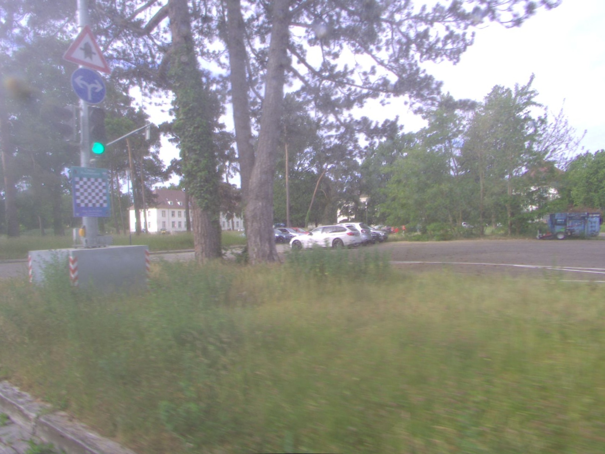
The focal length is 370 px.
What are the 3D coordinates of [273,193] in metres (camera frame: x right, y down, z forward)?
(-0.78, -0.85, 9.92)

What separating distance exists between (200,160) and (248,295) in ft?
14.8

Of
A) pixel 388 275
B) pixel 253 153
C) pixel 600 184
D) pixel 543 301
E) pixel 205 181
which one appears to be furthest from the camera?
pixel 600 184

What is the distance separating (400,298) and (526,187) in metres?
21.4

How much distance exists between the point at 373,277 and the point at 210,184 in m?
4.77

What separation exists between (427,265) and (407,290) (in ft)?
15.9

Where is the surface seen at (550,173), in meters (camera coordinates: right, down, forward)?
(15.05, -3.10, 22.99)

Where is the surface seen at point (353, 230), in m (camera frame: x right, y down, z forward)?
(2.99, 0.22, 21.98)

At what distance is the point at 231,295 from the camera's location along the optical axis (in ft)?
20.8

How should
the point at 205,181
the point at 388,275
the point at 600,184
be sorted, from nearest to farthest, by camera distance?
the point at 388,275, the point at 205,181, the point at 600,184

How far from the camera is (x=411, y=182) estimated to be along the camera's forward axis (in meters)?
26.4

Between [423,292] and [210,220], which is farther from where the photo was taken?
[210,220]

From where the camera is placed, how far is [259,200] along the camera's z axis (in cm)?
959

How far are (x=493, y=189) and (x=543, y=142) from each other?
3874 millimetres

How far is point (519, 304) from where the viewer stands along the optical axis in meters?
5.02

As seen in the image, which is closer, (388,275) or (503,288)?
(503,288)

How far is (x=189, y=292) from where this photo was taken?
5.20m

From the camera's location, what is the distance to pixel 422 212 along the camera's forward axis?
29.6 m

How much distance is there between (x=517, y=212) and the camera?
1003 inches

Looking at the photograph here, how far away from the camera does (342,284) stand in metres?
6.77

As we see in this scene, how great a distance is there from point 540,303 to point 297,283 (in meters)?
3.65

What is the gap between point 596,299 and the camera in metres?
5.29
